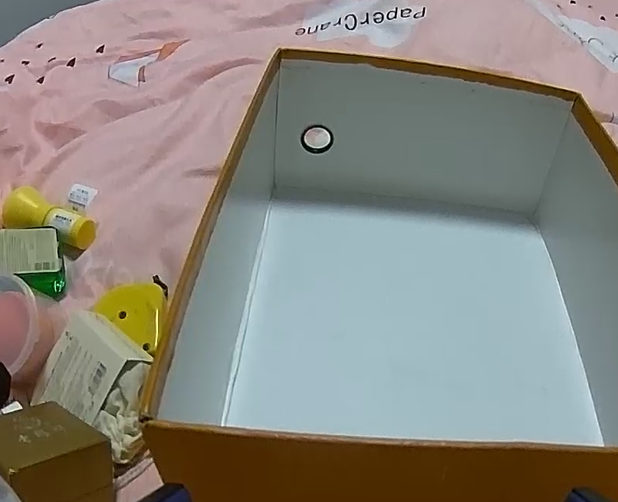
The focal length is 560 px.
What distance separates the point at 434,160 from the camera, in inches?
Roughly 16.1in.
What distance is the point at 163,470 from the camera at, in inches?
It's 6.4in away.
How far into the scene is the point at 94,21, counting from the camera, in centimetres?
Close to 75.5cm.
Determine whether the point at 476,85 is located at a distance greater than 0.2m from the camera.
yes
